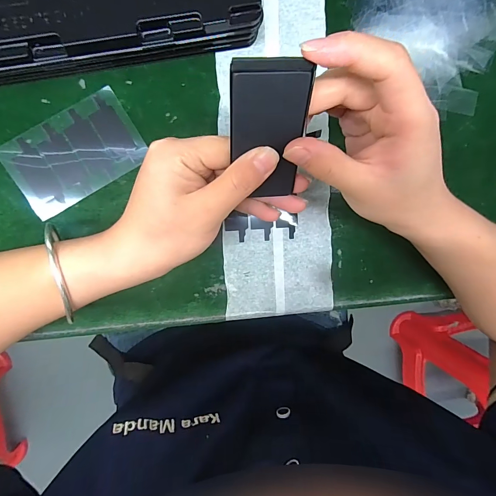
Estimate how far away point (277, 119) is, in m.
0.162
